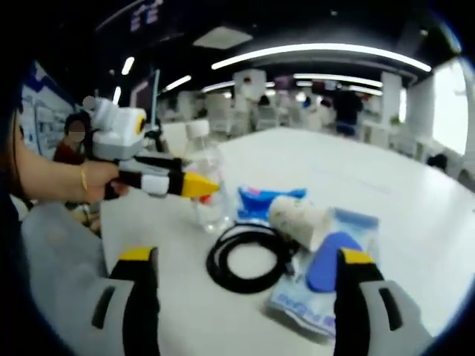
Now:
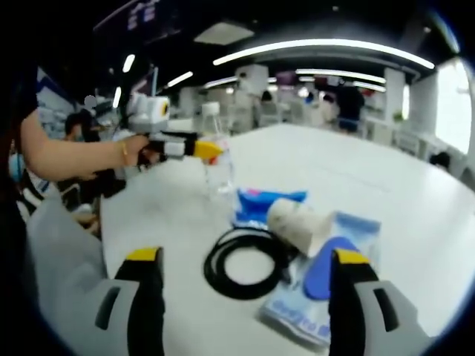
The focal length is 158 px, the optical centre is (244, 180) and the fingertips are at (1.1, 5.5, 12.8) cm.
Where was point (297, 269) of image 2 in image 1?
[300, 263]
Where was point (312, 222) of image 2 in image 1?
[313, 216]
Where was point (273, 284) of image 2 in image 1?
[276, 277]
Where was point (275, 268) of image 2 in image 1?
[278, 262]
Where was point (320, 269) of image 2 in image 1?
[322, 263]
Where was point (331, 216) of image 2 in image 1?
[330, 212]
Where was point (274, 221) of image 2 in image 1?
[276, 216]
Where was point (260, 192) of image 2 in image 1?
[261, 191]
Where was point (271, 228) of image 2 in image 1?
[272, 224]
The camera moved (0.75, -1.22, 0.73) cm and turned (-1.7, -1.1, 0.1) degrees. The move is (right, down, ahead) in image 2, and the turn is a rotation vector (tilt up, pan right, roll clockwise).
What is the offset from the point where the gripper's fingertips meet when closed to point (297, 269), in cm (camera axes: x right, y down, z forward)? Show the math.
Same point in image 1: (300, 263)
Lens distortion: too large to triangulate
Depth ≈ 17.4 cm
Right of the camera ≈ 6.9 cm
Down from the camera ≈ 11.6 cm
From the fingertips = (right, down, depth) - fingertips = (6.9, 11.6, 17.4) - (1.1, 5.5, 12.8) = (5.8, 6.1, 4.6) cm
Between the fingers? no
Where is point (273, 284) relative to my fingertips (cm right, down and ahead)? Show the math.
Same point in image 1: (276, 277)
Lens distortion: too large to triangulate
Depth ≈ 16.0 cm
Right of the camera ≈ 3.5 cm
Down from the camera ≈ 12.6 cm
From the fingertips = (right, down, depth) - fingertips = (3.5, 12.6, 16.0) - (1.1, 5.5, 12.8) = (2.4, 7.1, 3.2) cm
Between the fingers? no
